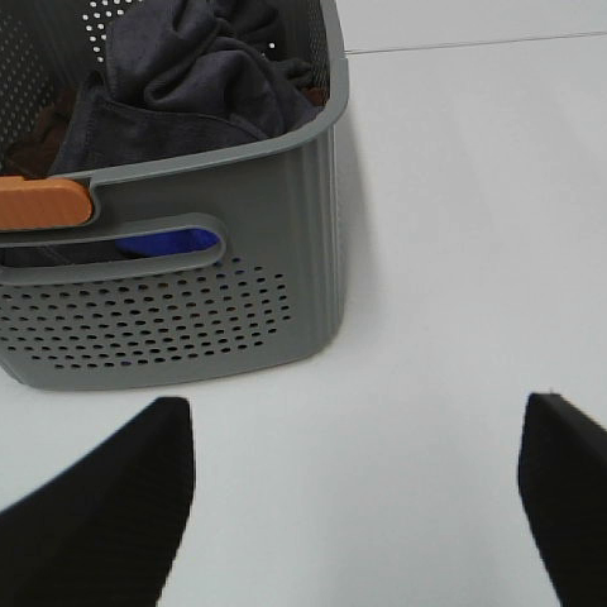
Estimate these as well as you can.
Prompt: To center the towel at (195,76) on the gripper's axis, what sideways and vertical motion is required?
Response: 116 mm left, 45 mm up

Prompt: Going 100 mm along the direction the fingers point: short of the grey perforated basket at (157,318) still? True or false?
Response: true

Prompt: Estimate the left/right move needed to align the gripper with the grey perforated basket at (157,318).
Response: 110 mm left

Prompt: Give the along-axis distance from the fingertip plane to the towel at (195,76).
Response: around 402 mm

